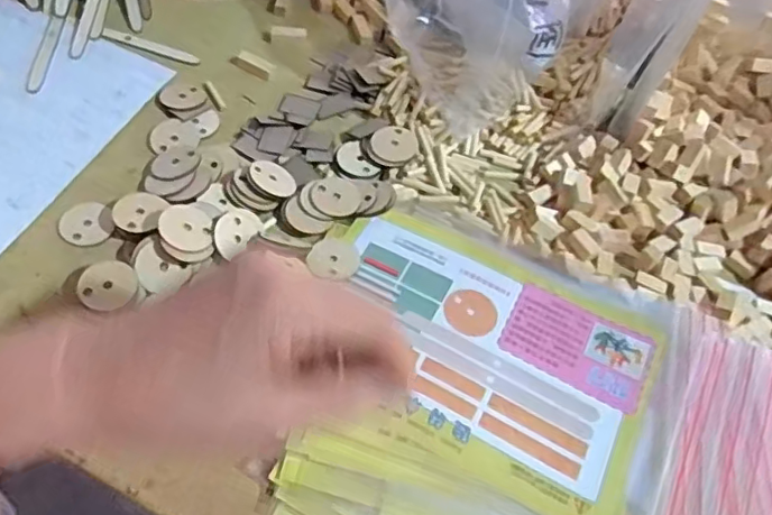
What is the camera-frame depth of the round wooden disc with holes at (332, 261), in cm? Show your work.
Edges: (304, 259), (360, 259)
Actual span across the view ≈ 3.7 cm
Span in pixels = 360 - 304 = 56 px
Focal length ≈ 640 px
Distance = focal length * actual span / span in pixels = 640 * 3.7 / 56 = 42.3 cm
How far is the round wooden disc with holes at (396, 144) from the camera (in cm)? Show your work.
Edges: (368, 144), (418, 144)
Actual span across the view ≈ 3.7 cm
Span in pixels = 418 - 368 = 50 px
Distance = focal length * actual span / span in pixels = 640 * 3.7 / 50 = 47.4 cm
